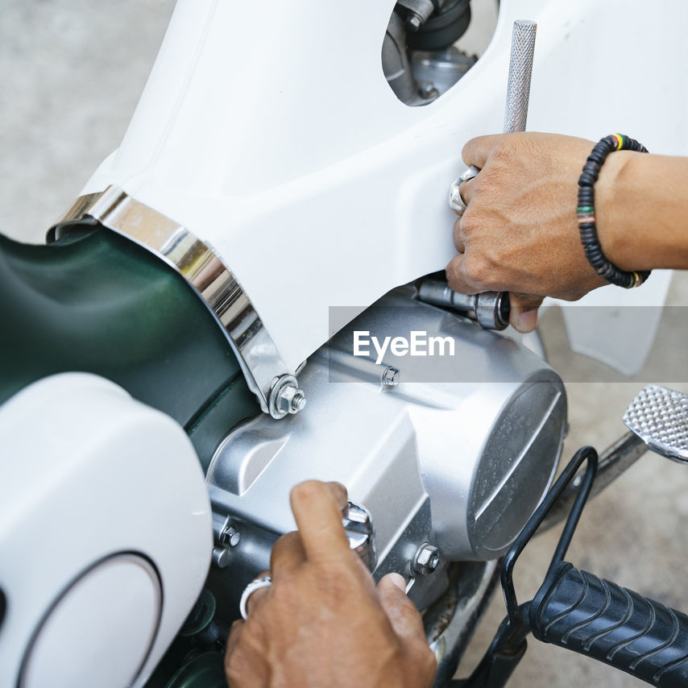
Input: how long is the black beaded bracelet at (589, 213) actually, not in the image
[inches] Tell me briefly.
Output: close to 3.1 inches
Input: Tell me the distance from the viewpoint to the metal clamp at (207, 287). [inches] Tell me briefly.
Output: 19.9 inches or so.
